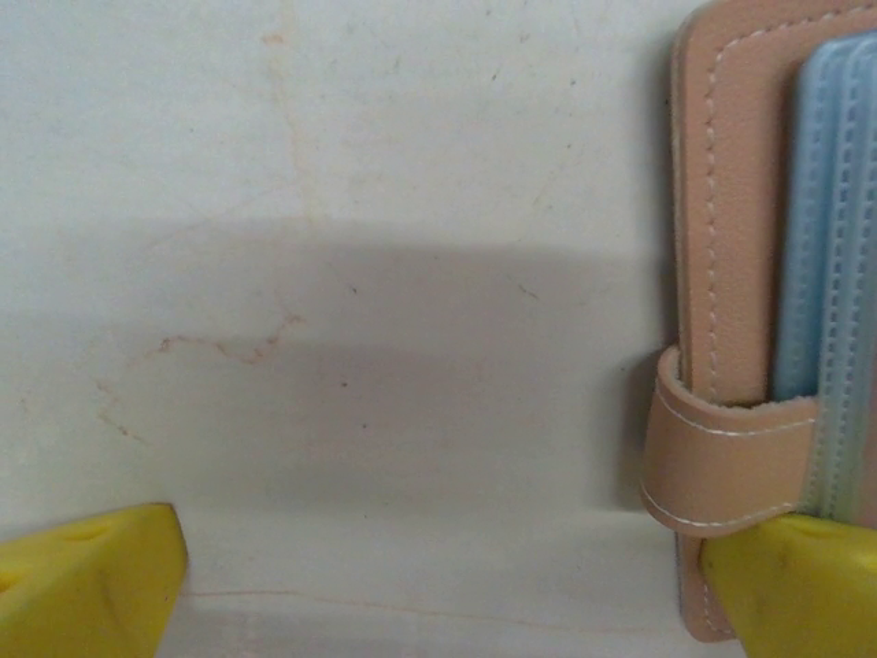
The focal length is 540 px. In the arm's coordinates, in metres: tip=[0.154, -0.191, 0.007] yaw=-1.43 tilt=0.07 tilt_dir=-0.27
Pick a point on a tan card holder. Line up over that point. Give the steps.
Tan card holder: pixel (726, 451)
Where the gripper would land: (448, 528)
Gap right in the picture ≈ 0.036 m
Gap up in the picture ≈ 0.026 m
Picture right, in the arm's axes = (cos(yaw), sin(yaw)) = (cos(-1.43), sin(-1.43)) = (0.140, -0.990)
Picture up, in the arm's axes = (-sin(yaw), cos(yaw)) = (0.990, 0.140)
Move = gap right × picture right + gap up × picture up = 0.036 × (0.140, -0.990) + 0.026 × (0.990, 0.140) = (0.031, -0.032) m
Target = tip + move = (0.154, -0.191) + (0.031, -0.032) = (0.185, -0.223) m
Length of the move = √(0.031² + (-0.032)²) = 0.045 m
Lined up already (within 0.02 m)? 0.045 ≥ 0.02, so no
